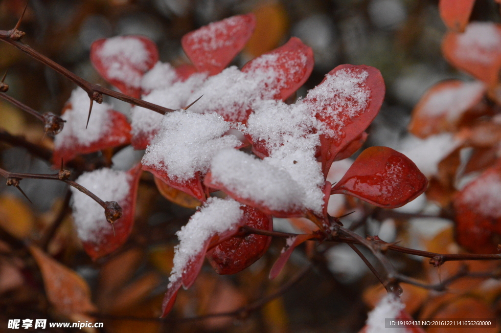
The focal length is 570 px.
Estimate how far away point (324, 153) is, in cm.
10.6
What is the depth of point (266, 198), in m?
0.091
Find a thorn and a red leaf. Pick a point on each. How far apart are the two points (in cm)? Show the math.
Thorn: at (89, 113), depth ≈ 10.7 cm
Red leaf: at (346, 106), depth ≈ 10.4 cm
Difference across the image ≈ 4.8 cm
Depth difference = 10.7 - 10.4 = 0.3 cm
Total distance = sqrt(difference across the image^2 + depth difference^2) = sqrt(4.8^2 + 0.3^2) = 4.8 cm
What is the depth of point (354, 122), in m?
0.103
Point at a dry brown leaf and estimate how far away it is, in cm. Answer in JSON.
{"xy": [63, 285], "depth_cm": 14.4}
